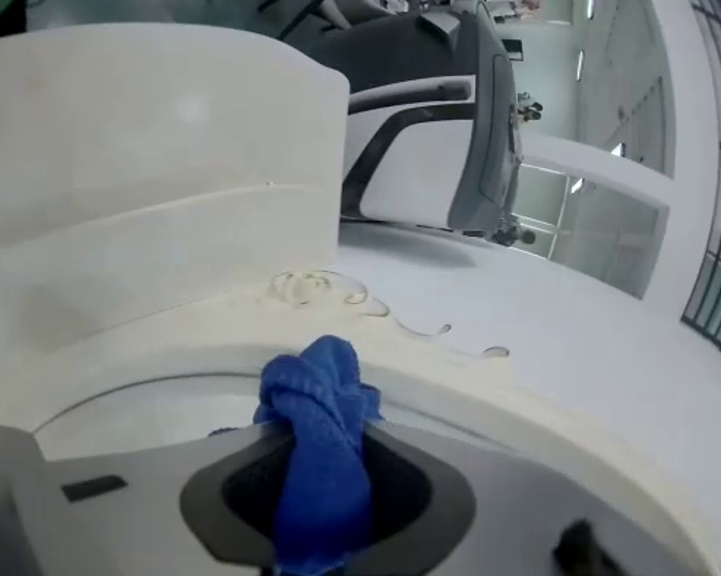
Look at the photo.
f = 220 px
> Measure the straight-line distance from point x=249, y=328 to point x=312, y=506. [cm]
15.3
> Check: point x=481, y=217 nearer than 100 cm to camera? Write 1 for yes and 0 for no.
1
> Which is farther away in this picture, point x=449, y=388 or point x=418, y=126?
point x=418, y=126
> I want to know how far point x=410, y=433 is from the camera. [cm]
8.1
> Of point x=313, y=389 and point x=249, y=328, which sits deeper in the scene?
point x=249, y=328
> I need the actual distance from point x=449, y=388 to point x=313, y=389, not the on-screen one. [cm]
10.6
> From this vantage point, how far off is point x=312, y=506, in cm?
6.1
